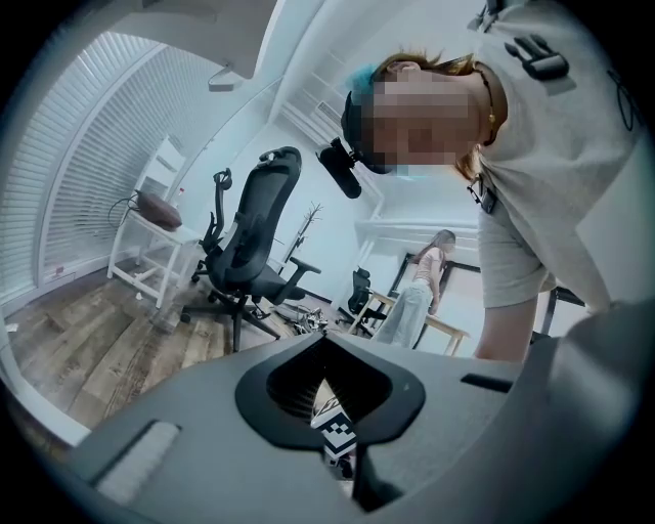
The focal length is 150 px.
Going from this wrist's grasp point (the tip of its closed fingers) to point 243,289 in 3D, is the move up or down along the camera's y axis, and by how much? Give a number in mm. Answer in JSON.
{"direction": "down", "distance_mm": 105}

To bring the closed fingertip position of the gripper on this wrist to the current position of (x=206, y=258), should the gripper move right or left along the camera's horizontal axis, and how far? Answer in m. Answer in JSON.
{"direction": "left", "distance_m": 0.697}

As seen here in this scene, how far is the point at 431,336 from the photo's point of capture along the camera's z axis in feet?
7.129

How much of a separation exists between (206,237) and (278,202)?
111.4cm

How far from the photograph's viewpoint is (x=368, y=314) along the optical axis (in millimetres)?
2360

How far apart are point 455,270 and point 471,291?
464 millimetres

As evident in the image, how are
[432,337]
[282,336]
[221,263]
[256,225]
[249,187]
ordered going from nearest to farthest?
[221,263] → [256,225] → [249,187] → [282,336] → [432,337]

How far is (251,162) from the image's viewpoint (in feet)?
7.751

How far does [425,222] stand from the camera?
2.341 m

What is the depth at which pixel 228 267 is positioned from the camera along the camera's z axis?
658mm

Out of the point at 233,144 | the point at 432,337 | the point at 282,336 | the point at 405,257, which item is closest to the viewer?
the point at 282,336

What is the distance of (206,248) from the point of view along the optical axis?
3.988 ft

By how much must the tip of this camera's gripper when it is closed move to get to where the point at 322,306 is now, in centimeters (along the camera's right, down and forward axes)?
(-15.8, 106.0, 316.0)

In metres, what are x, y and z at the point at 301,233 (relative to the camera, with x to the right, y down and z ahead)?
(-0.584, -0.460, 3.111)

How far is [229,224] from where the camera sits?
2.373 meters

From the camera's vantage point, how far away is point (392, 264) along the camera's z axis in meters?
3.178

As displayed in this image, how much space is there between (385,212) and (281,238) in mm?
2723

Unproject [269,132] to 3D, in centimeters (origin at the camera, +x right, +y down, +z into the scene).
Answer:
(-118.7, -244.8, 243.6)

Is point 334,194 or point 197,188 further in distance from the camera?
point 334,194

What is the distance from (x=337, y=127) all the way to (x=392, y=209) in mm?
2333

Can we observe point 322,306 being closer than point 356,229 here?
Yes

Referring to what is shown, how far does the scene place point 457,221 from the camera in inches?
72.26

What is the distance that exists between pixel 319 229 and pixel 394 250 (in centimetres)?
173.9

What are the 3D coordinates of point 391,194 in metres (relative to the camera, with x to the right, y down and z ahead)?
(1.700, -1.686, 3.895)

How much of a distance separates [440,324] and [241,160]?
3744mm

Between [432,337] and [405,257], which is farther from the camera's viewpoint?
[405,257]

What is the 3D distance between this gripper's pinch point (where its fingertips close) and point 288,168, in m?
0.731
